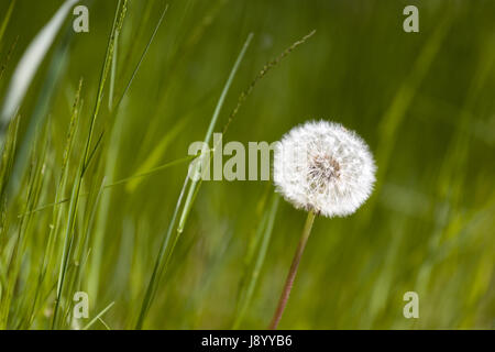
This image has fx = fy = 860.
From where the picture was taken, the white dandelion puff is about 37.4 centimetres away.
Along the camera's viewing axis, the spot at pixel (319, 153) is 38.0 centimetres out.
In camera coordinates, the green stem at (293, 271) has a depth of 35.0 centimetres.
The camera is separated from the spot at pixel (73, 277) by 37.8 centimetres.
